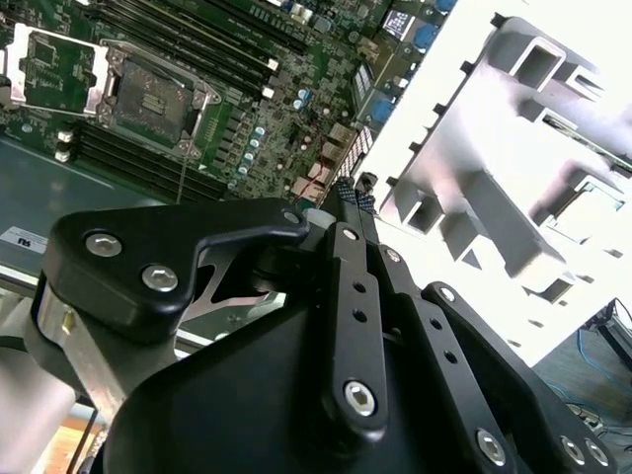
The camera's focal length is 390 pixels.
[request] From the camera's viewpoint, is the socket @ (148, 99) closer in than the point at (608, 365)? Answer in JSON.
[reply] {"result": true}
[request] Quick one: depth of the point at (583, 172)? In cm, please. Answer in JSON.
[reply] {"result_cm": 36.4}
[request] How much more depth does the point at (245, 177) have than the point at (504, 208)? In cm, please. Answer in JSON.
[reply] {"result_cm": 4.9}
